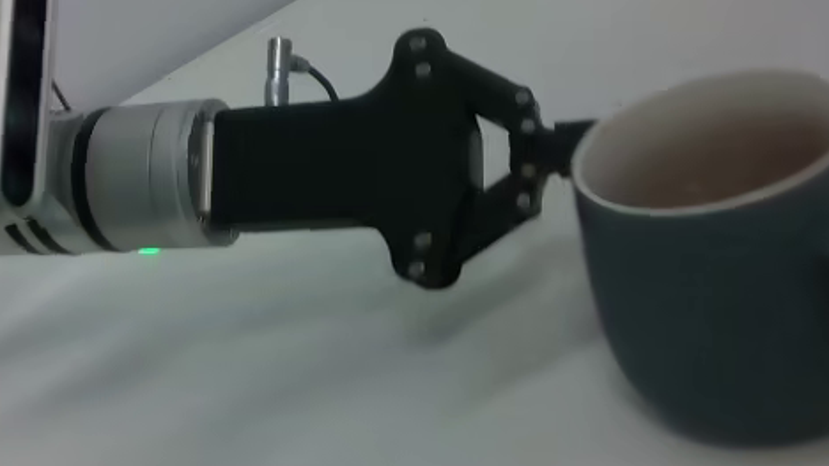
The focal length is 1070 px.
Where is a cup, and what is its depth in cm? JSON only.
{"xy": [712, 326], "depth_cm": 30.1}
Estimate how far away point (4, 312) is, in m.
0.620
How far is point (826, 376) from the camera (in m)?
0.303
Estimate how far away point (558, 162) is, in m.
0.374
